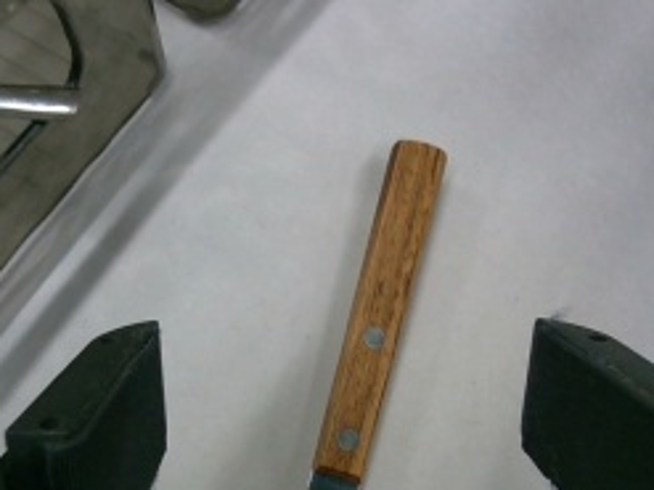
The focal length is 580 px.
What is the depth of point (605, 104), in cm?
19.2
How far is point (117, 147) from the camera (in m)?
0.179
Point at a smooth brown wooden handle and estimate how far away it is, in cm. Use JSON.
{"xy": [417, 160], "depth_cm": 16.8}
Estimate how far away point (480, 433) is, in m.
0.156
